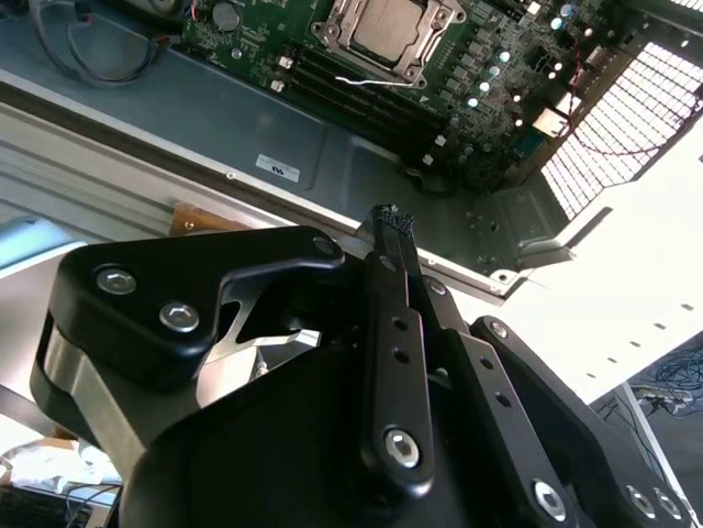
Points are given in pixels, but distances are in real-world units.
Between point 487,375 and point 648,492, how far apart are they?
0.111 ft

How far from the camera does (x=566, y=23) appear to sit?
32.2 centimetres

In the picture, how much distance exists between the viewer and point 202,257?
3.56 inches

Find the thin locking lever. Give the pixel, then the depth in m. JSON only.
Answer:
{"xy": [375, 80], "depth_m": 0.358}

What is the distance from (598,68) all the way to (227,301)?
1.163 feet

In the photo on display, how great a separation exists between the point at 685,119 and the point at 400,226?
19.8cm

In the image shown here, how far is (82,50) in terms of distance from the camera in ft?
0.920

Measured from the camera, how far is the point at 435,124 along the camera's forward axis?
0.378m

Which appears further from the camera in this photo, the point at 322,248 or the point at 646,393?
the point at 646,393

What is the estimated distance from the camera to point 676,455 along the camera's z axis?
7.630 ft

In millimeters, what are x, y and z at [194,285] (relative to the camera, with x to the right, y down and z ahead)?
(-30, 5, 83)

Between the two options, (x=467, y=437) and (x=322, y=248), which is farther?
(x=322, y=248)

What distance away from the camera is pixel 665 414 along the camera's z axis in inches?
82.09

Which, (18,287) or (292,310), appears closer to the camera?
(292,310)

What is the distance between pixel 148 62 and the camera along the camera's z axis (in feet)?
1.005

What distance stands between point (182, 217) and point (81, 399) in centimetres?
42.7

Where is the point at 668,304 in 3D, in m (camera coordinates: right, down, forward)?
(0.391, 0.052, 0.528)

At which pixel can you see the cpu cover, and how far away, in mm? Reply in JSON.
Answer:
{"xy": [338, 25], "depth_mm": 330}

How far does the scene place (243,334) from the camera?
4.01 inches
